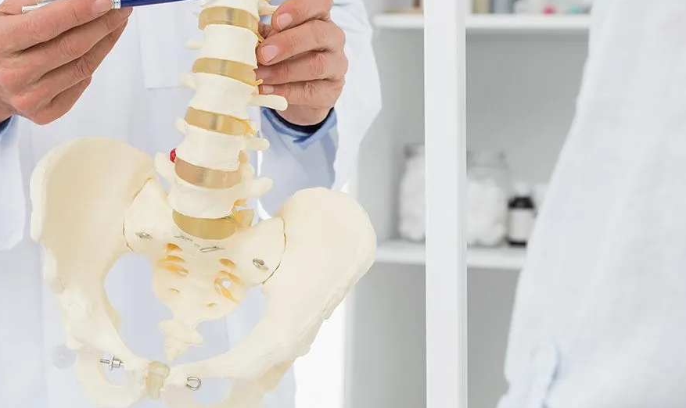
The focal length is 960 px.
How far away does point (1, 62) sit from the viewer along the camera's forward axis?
1.72 feet

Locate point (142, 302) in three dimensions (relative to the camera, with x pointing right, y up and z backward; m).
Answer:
(-0.15, -0.07, -0.72)

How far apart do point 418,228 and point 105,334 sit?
104 centimetres

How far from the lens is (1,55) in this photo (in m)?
0.52

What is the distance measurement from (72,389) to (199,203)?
257mm

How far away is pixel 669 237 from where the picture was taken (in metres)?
0.30

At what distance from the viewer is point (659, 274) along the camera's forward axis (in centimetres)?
30

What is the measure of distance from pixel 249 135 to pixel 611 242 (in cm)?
24

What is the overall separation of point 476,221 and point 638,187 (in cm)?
122

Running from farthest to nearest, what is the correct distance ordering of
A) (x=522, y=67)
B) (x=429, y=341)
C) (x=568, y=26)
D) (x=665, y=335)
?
(x=522, y=67), (x=568, y=26), (x=429, y=341), (x=665, y=335)

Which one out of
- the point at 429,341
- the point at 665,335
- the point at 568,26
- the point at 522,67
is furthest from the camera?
the point at 522,67

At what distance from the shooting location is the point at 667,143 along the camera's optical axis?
30cm

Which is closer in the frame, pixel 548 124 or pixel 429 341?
pixel 429 341

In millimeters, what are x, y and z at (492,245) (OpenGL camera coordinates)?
(234, -64, -1515)

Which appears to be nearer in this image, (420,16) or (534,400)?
(534,400)

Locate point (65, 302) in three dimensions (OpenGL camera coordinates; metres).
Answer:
(-0.15, -0.05, -0.50)

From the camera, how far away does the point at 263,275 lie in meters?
0.50

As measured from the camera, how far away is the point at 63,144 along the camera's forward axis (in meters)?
0.51

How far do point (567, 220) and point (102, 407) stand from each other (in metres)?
0.29

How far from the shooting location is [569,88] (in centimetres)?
167

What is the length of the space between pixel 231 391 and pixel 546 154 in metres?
1.26

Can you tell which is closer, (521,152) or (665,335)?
(665,335)

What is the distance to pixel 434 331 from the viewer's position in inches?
18.3
